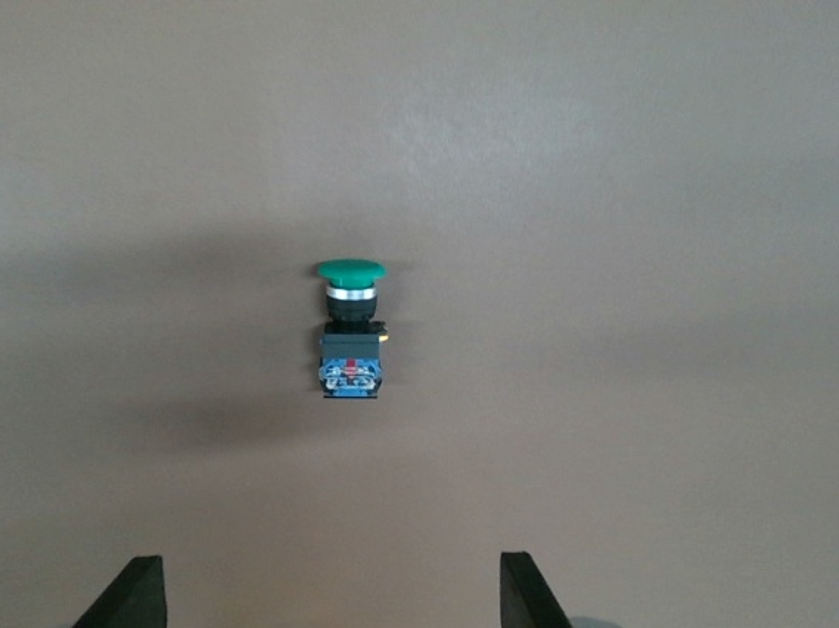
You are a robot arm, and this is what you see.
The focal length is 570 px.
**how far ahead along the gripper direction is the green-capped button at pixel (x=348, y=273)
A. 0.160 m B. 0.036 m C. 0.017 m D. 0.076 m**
A

